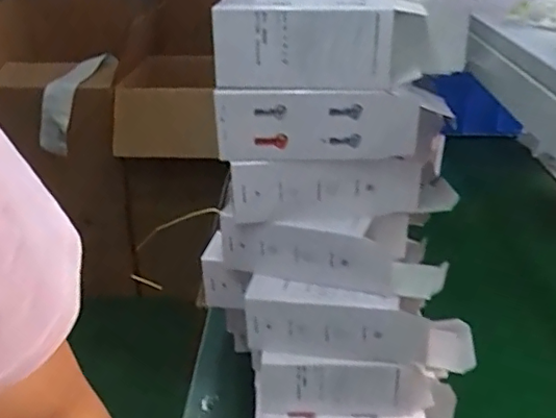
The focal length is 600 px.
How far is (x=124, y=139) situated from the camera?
2.600 m

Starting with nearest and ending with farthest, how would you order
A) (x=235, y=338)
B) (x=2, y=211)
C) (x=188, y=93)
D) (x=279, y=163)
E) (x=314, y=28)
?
(x=2, y=211) < (x=314, y=28) < (x=279, y=163) < (x=235, y=338) < (x=188, y=93)

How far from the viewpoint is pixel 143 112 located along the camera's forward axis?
249.6 centimetres

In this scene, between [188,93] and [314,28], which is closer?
[314,28]

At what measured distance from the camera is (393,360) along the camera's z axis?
643 millimetres

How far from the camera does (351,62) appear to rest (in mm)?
558

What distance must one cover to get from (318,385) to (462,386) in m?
0.321

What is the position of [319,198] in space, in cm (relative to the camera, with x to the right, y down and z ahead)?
(4.2, -1.0, 61.6)

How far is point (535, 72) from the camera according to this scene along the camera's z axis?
0.494 metres

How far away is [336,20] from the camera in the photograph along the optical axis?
0.528m

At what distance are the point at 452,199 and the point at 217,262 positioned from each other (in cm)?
27.9

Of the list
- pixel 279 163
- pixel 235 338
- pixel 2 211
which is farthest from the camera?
pixel 235 338

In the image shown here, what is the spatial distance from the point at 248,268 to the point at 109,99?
135.9 centimetres

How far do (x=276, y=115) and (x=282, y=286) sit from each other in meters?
0.206

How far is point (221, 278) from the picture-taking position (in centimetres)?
73.2

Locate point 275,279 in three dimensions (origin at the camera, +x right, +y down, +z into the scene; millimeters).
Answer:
(-3, 81, 689)

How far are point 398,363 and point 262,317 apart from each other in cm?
15.3

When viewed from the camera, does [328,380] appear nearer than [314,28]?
No

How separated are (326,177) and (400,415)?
28.3 centimetres

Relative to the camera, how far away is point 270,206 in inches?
25.14

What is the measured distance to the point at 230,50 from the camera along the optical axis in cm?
57.7

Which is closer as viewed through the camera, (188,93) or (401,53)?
(401,53)

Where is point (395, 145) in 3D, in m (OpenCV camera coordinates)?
(0.114, -0.062, 0.594)
